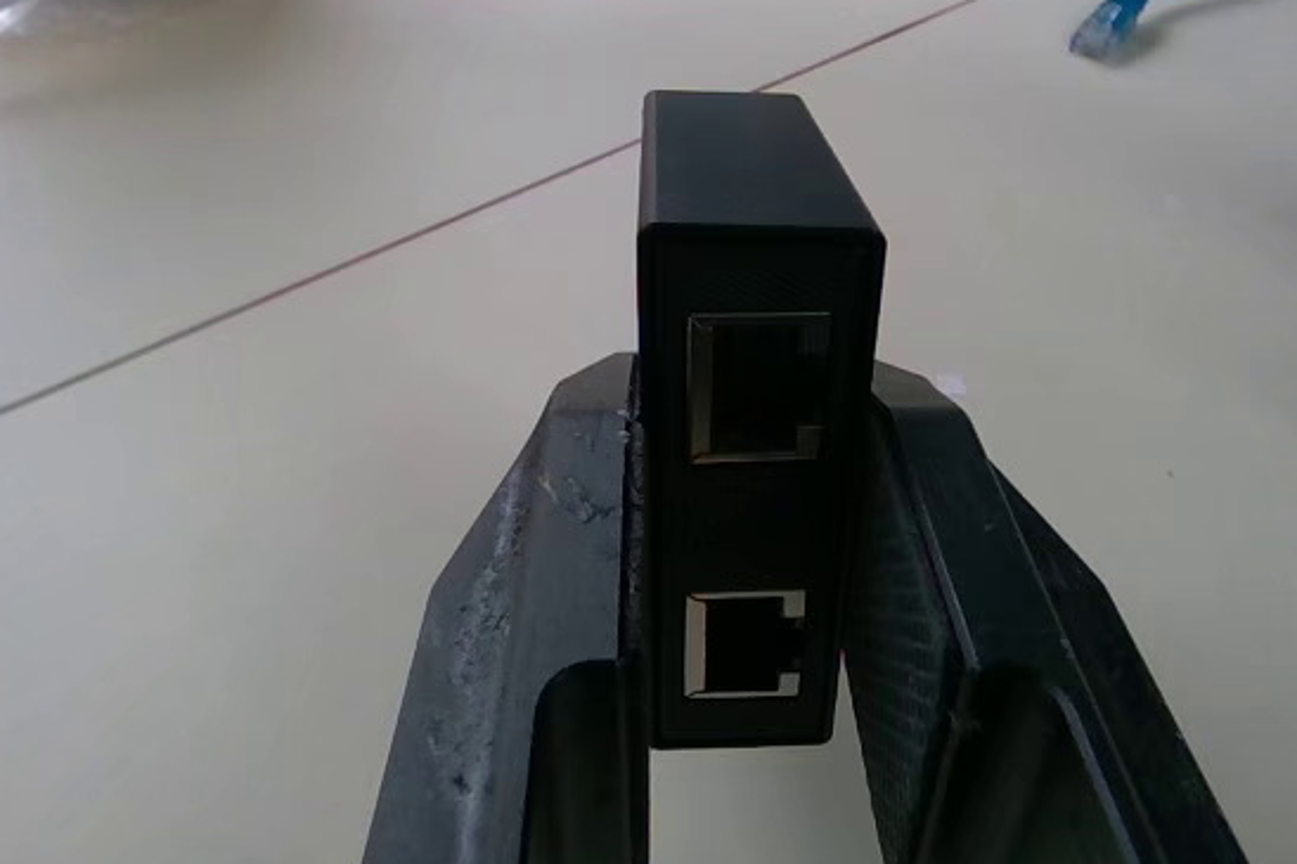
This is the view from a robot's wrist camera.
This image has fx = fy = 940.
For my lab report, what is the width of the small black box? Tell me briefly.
18 millimetres

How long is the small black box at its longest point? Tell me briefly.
Roughly 65 millimetres at its longest.

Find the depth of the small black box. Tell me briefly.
Around 76 millimetres.

